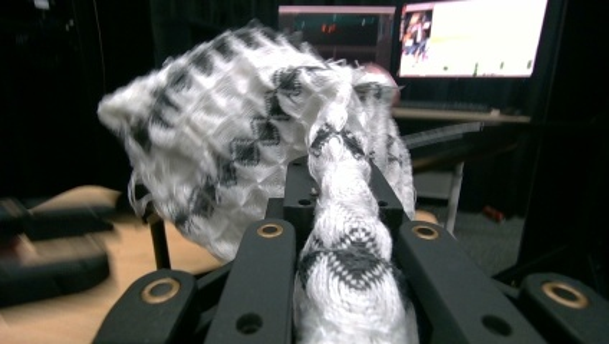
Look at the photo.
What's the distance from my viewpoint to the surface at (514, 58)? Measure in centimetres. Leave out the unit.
135.6
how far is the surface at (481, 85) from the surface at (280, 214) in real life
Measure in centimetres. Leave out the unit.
207.7
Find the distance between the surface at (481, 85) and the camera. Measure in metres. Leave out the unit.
1.808
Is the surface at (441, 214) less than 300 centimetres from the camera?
yes
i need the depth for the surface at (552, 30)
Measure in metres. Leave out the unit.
1.273
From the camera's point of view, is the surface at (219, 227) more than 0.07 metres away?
yes
